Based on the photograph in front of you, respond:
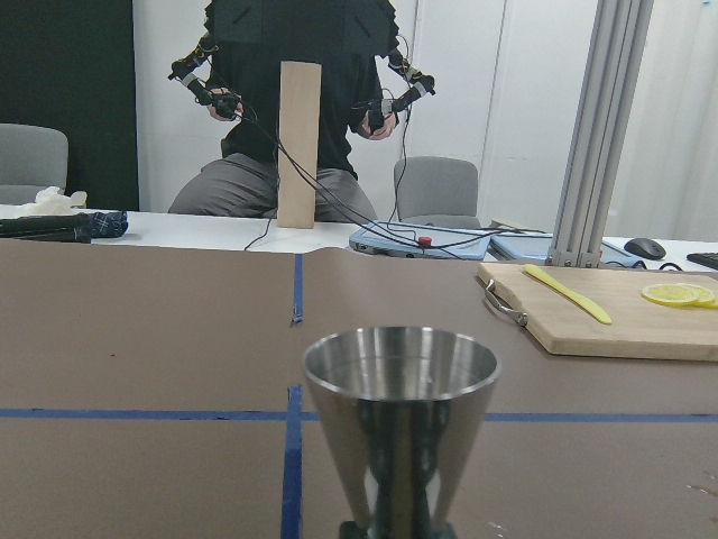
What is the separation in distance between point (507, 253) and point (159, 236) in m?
0.771

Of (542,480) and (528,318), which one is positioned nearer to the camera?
(542,480)

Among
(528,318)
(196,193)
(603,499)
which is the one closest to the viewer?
(603,499)

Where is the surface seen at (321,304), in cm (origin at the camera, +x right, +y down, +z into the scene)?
(-4.0, 3.4, 55.2)

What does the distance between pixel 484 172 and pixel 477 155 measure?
0.095 metres

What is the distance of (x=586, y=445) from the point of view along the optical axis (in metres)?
0.346

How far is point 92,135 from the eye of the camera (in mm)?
2274

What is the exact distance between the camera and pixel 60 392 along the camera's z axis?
359mm

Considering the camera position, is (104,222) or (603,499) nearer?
(603,499)

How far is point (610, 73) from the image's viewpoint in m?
0.670

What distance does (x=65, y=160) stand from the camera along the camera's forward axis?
2210 mm

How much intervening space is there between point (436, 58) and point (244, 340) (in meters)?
2.350

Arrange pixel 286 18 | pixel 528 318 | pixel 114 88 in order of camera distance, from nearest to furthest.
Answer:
pixel 528 318, pixel 286 18, pixel 114 88

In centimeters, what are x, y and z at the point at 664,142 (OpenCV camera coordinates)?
(151.1, -64.6, 257.6)

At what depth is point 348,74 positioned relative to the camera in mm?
1572

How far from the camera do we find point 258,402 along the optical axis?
36.5 centimetres

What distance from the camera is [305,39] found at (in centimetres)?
119.8

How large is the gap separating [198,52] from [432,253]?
83.5 centimetres

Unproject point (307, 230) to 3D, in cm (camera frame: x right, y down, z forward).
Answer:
(-13.0, -10.5, 131.2)

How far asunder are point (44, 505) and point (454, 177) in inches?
84.49

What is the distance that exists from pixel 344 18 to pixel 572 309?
0.929 m

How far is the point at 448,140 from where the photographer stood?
2.611 m

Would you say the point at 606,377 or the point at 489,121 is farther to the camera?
the point at 489,121
